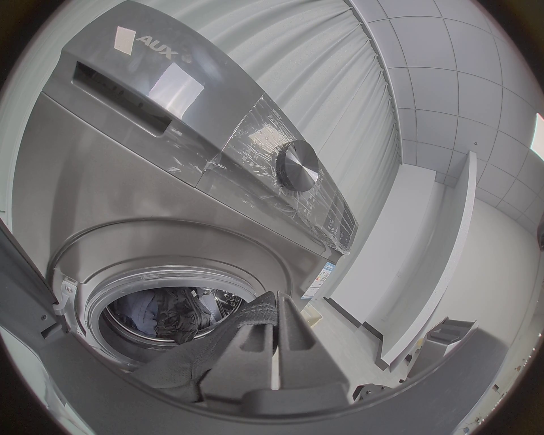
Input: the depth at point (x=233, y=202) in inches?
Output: 5.7
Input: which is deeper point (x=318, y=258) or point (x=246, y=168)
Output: point (x=318, y=258)
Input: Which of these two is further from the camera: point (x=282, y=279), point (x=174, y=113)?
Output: point (x=282, y=279)
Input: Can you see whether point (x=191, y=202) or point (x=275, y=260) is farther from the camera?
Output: point (x=275, y=260)
